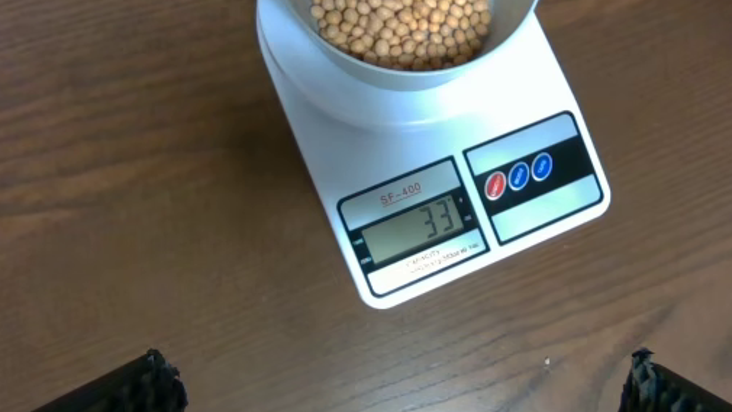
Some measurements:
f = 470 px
What's the distance from my viewpoint to point 109,311 in m? Tell me briefly.
In camera coordinates, point 109,311 has a depth of 0.258 metres.
What's the camera depth reading for point 724,95 in m? Tell me briefly.
The scene depth at point 724,95 is 0.282 metres.
Report the depth value at point 219,173. (in m) Use a full sentence.
In this image, the depth of point 219,173 is roughly 0.271 metres.
